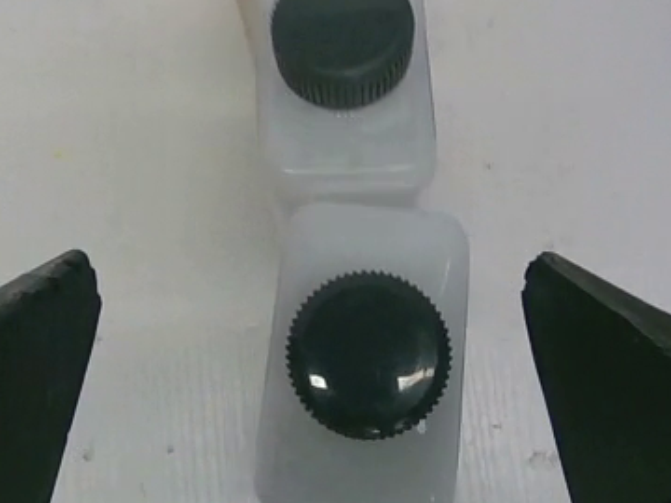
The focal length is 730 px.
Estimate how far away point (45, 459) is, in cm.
12.1
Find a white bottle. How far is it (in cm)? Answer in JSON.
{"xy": [358, 433], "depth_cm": 14.7}
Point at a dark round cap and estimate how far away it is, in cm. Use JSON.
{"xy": [366, 349], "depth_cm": 15.0}
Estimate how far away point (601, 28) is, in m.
0.370
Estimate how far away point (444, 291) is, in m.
0.172
